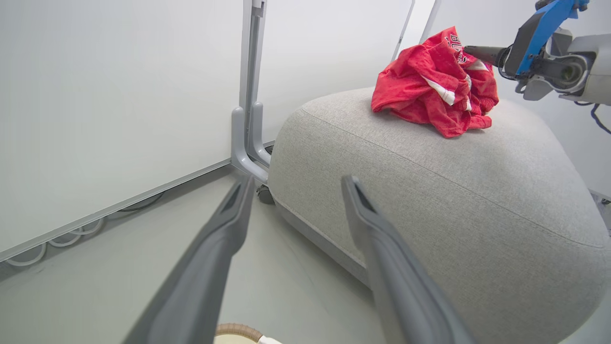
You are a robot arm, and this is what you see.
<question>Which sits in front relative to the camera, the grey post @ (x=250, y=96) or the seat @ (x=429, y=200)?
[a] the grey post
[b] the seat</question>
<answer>b</answer>
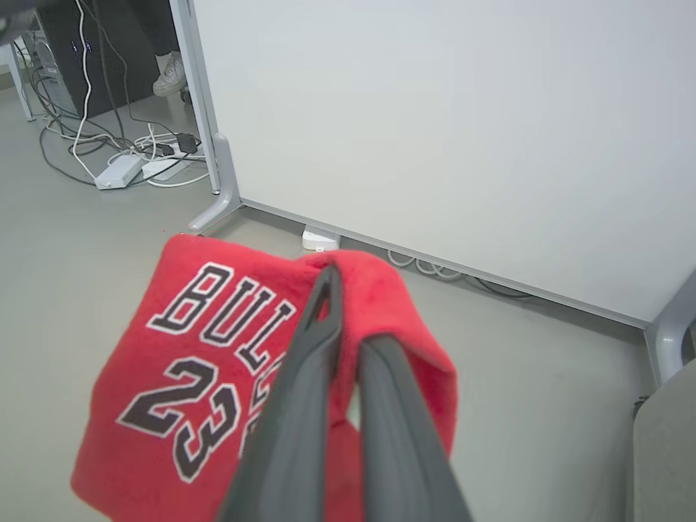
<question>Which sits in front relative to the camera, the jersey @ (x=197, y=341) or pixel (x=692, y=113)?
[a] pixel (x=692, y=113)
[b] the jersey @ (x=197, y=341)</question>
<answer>b</answer>
